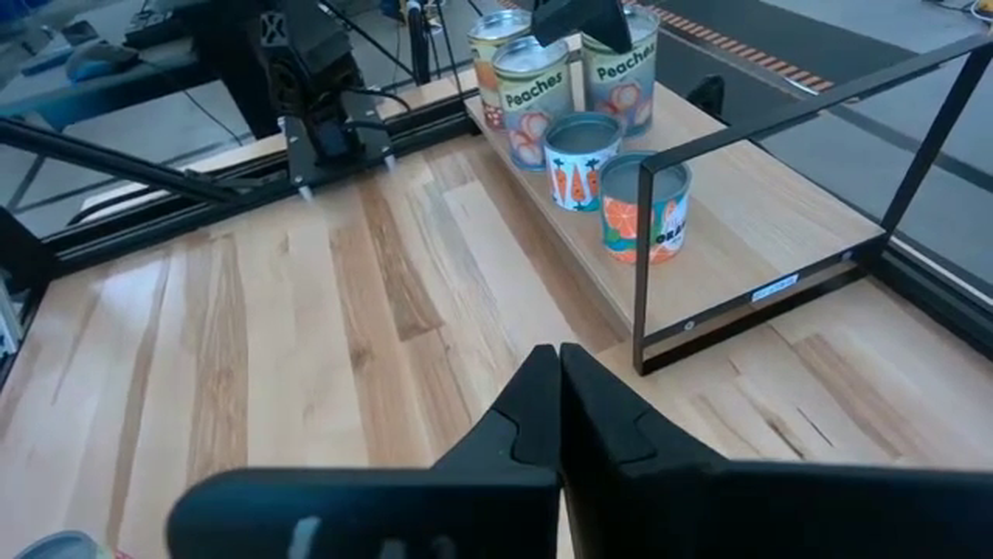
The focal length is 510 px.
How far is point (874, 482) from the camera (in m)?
0.04
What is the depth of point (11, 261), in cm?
54.4
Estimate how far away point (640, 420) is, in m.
0.07
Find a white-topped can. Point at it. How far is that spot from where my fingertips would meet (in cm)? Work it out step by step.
Where the fingertips would meet: pixel (552, 369), depth: about 10.9 cm
White-topped can: pixel (618, 75), depth: about 42.4 cm
Ahead = object depth - fingertip depth = 42.4 - 10.9 = 31.5 cm
Right of the fingertips: about 8.6 cm
Down from the fingertips: about -19.4 cm
Distance = sqrt(ahead^2 + right^2 + down^2) = sqrt(31.5^2 + 8.6^2 + (-19.4)^2) = 38.0 cm
